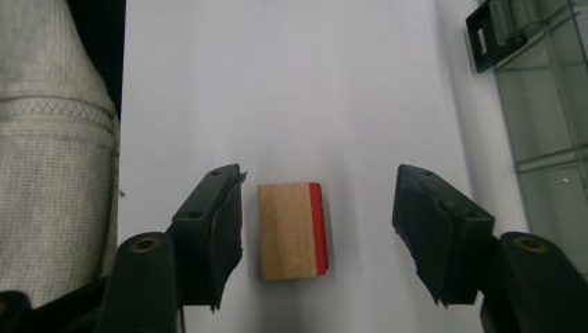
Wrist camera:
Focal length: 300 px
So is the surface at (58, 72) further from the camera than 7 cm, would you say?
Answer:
Yes.
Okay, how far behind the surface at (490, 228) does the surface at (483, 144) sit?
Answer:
The surface at (483, 144) sits 7.1 cm further back.
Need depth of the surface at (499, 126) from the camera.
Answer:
About 13.9 cm.
